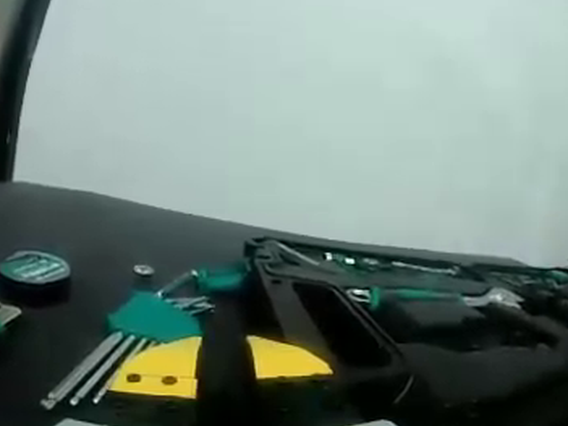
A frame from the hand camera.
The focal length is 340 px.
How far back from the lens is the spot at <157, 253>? 30.1 centimeters
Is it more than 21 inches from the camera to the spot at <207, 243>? no
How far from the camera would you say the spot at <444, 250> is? 71.9 centimeters
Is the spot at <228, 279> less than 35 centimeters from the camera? yes
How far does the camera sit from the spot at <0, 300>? 14.3 centimeters
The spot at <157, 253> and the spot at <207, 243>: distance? 7.8 centimeters
